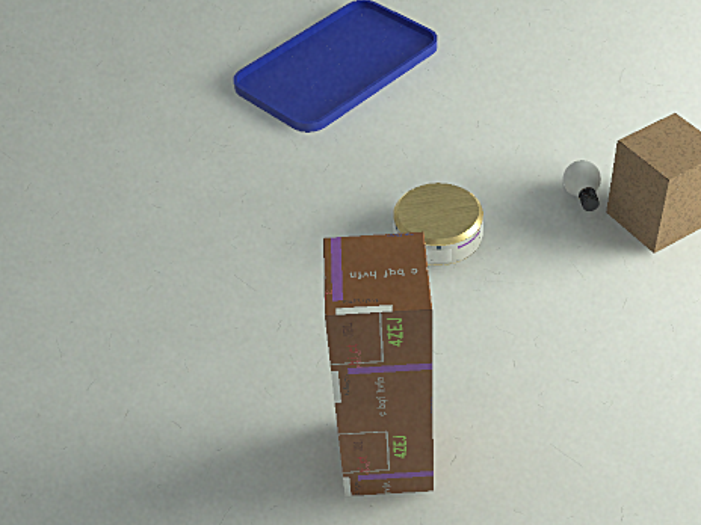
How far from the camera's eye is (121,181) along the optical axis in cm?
112.8

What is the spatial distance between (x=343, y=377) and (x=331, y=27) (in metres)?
0.66

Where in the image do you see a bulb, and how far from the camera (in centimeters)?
(583,183), 104.4 centimeters

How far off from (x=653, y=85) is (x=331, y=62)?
362mm

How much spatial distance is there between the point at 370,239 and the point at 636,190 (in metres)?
0.36

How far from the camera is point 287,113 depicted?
1.17m

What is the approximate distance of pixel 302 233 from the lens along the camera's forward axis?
1.06m

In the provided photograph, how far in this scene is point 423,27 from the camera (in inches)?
49.91

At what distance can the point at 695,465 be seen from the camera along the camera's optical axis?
0.85 m

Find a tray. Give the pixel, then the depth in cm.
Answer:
(334, 65), 124.2 cm

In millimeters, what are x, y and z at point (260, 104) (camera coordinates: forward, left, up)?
(1194, 99, 175)

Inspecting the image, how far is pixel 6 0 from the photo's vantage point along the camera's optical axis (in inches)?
54.43

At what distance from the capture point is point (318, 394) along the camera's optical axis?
92.4 centimetres

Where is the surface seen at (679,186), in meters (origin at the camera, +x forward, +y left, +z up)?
(0.961, -0.293, 0.068)

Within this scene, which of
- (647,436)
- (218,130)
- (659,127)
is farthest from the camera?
(218,130)

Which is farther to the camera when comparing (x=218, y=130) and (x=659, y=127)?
(x=218, y=130)

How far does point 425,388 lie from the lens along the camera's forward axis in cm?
75.5

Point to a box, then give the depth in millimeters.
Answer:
[665,181], 952 millimeters

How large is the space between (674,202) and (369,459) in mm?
379

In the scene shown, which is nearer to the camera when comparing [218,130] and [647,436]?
[647,436]
